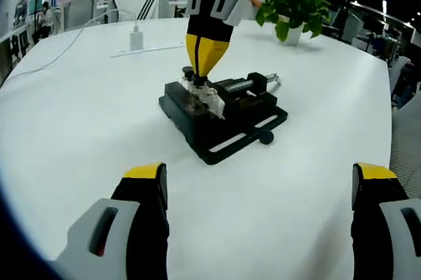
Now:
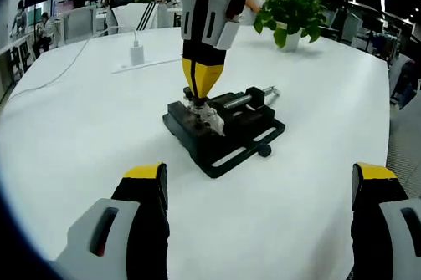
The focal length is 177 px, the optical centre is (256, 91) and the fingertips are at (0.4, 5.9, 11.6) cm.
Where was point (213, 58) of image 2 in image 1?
[221, 34]
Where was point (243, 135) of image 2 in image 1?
[243, 121]
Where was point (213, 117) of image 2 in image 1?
[213, 98]
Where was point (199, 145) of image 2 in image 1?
[196, 127]
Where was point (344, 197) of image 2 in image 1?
[344, 195]
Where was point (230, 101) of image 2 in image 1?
[231, 85]
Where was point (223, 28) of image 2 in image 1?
[235, 3]
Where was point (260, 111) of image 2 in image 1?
[262, 97]
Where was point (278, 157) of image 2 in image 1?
[280, 145]
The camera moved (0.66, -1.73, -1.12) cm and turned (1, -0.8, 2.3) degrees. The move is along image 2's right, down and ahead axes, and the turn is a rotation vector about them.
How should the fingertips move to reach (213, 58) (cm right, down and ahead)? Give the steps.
Match in image 1: (221, 34)
Lens distortion: too large to triangulate
Estimated depth ≈ 17.4 cm
Right of the camera ≈ -4.4 cm
Down from the camera ≈ -3.3 cm
From the fingertips = (right, down, depth) - fingertips = (-4.4, -3.3, 17.4) - (0.4, 5.9, 11.6) = (-4.8, -9.2, 5.8) cm
Would closing now pinch that exact spot? no
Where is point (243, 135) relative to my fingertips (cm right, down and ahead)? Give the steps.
Match in image 1: (243, 121)
Lens distortion: too large to triangulate
Estimated depth ≈ 24.1 cm
Right of the camera ≈ -1.9 cm
Down from the camera ≈ 6.2 cm
From the fingertips = (right, down, depth) - fingertips = (-1.9, 6.2, 24.1) - (0.4, 5.9, 11.6) = (-2.3, 0.3, 12.5) cm
Would closing now pinch that exact spot? no
